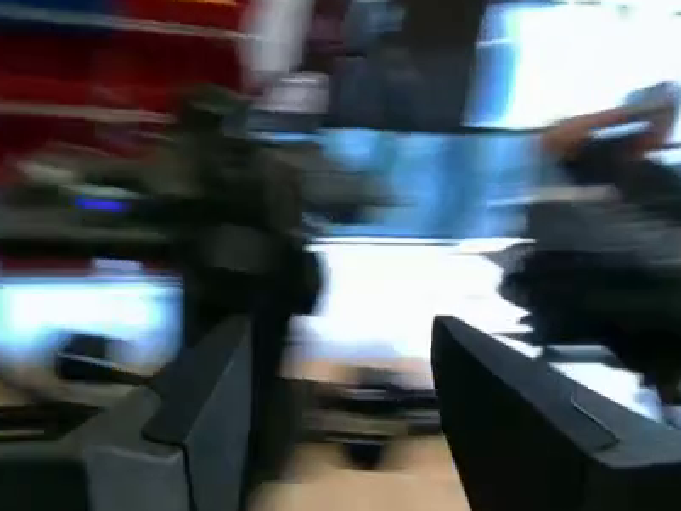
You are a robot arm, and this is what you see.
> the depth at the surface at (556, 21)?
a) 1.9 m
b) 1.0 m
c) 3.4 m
c
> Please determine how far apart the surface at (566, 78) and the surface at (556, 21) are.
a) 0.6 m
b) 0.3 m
b
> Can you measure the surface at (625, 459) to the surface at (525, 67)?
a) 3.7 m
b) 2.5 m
a
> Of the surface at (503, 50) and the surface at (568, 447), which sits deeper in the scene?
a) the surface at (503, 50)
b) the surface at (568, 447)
a
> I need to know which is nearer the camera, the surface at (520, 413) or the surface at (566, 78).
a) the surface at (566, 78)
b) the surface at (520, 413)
b
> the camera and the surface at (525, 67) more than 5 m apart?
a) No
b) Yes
a
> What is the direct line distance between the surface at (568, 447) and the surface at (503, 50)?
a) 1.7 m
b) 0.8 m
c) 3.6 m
c
